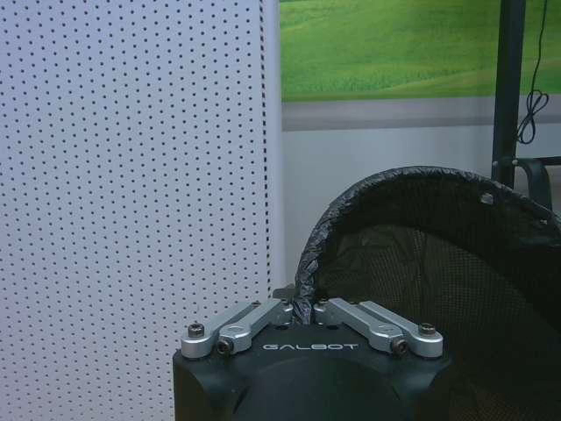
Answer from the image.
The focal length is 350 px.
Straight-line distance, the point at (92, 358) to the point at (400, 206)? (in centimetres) 56.6
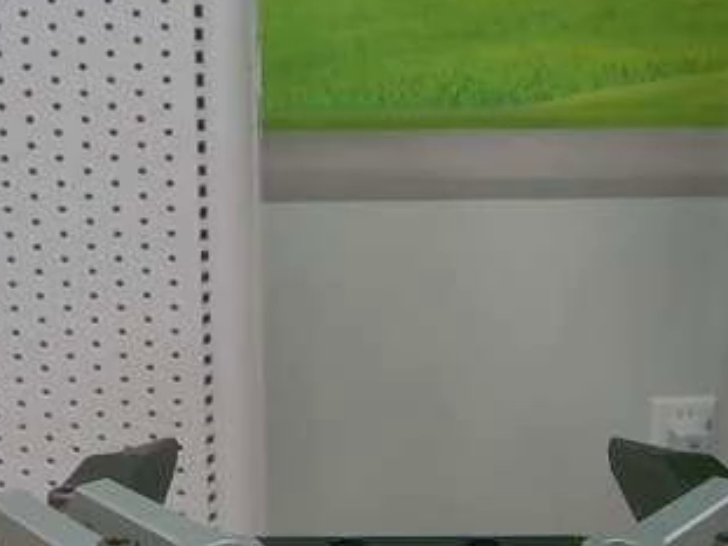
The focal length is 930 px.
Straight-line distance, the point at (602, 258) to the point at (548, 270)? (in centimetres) 6.8
